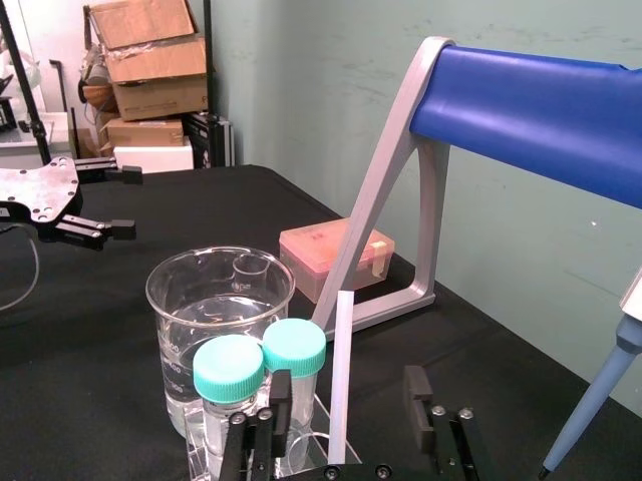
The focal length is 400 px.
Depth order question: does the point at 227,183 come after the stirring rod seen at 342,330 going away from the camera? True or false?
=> True
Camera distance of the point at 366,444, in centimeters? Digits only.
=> 29.6
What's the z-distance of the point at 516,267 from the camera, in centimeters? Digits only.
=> 69.9
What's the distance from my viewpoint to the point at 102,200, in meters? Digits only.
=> 0.638
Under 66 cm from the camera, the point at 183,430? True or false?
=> True
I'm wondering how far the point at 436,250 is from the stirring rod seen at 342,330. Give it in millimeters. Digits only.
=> 280
